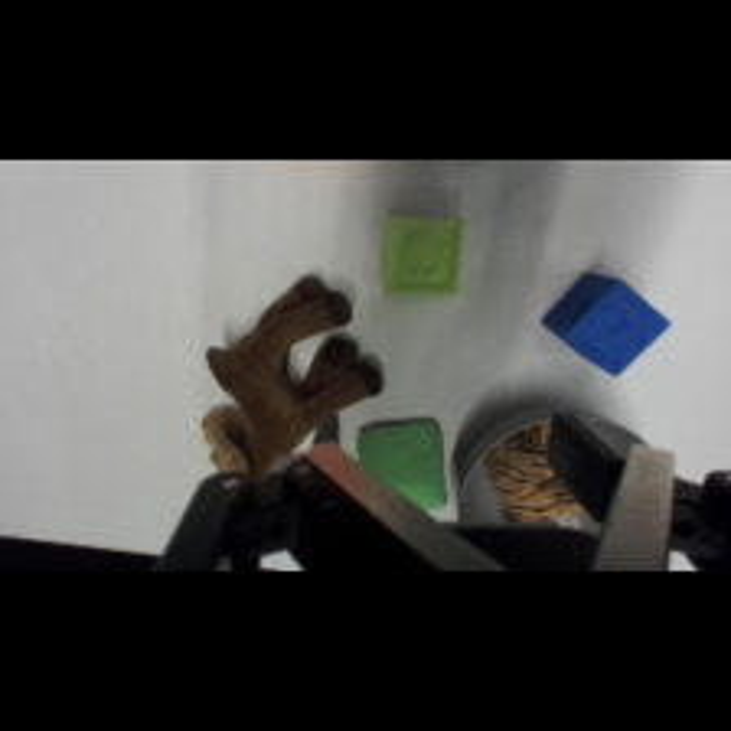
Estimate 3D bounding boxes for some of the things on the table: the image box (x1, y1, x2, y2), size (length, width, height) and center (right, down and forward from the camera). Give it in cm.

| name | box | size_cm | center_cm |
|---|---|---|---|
| blue block | [542, 274, 672, 375] | [6.2, 5.8, 5.4] | [18.8, -3.6, 32.3] |

